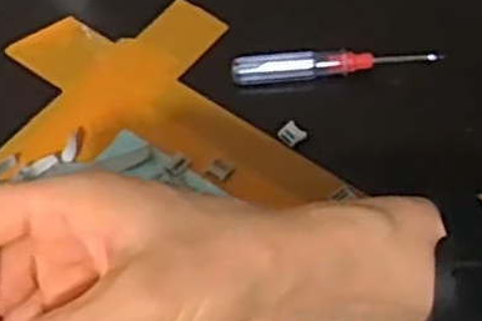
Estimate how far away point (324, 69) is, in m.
0.478
